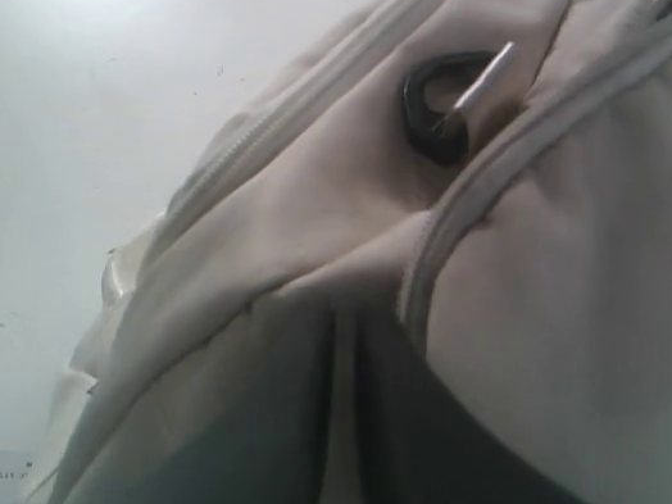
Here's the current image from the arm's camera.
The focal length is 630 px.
**Question:** If this photo were rotated a quarter turn clockwise, which part would the zipper at [544, 123] end up in, bottom or top?
**Answer:** bottom

**Question:** Should the camera pan left to bring the zipper at [544, 123] to the centre of the shot?
**Answer:** no

**Question:** Sorting the image centre and the bag at [567, 178] by x descending, which comes first, the object or the centre?
**Answer:** the object

**Question:** In normalised coordinates running from -1 at the right edge to +1 at the left edge, is the bag at [567, 178]'s horizontal coordinate negative or positive?
**Answer:** negative

